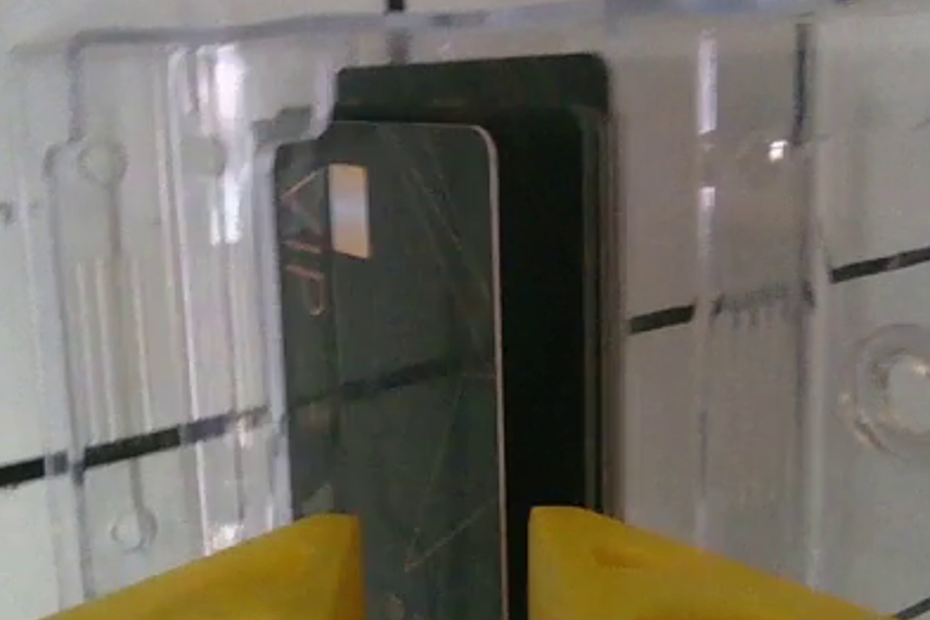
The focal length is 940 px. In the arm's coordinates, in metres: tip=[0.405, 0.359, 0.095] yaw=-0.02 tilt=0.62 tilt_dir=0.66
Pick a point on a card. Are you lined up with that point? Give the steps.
Card: pixel (401, 420)
Where the gripper would land, going straight down: (317, 460)
Gap right in the picture ~ 0.005 m
Gap up in the picture ~ 0.009 m
Picture right, in the arm's axes = (cos(yaw), sin(yaw)) = (cos(-0.02), sin(-0.02)) = (1.000, -0.020)
Picture up, in the arm's axes = (-sin(yaw), cos(yaw)) = (0.020, 1.000)
Move = gap right * picture right + gap up * picture up = 0.005 * (1.000, -0.020) + 0.009 * (0.020, 1.000) = (0.005, 0.009) m
Target = tip + move = (0.405, 0.359) + (0.005, 0.009) = (0.410, 0.368) m
Length of the move = sqrt(0.005**2 + 0.009**2) = 0.010 m
Lined up (within 0.02 m)? 0.010 < 0.02, so yes
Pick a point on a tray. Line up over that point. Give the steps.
Tray: pixel (898, 230)
Where the gripper would land, going straight down: (317, 460)
Gap right in the picture ~ 0.171 m
Gap up in the picture ~ 0.016 m
Picture right, in the arm's axes = (cos(yaw), sin(yaw)) = (cos(-0.02), sin(-0.02)) = (1.000, -0.020)
Picture up, in the arm's axes = (-sin(yaw), cos(yaw)) = (0.020, 1.000)
Move = gap right * picture right + gap up * picture up = 0.171 * (1.000, -0.020) + 0.016 * (0.020, 1.000) = (0.171, 0.013) m
Target = tip + move = (0.405, 0.359) + (0.171, 0.013) = (0.576, 0.372) m
Length of the move = sqrt(0.171**2 + 0.013**2) = 0.171 m
Lined up before moving (within 0.02 m)? 0.171 >= 0.02, so no
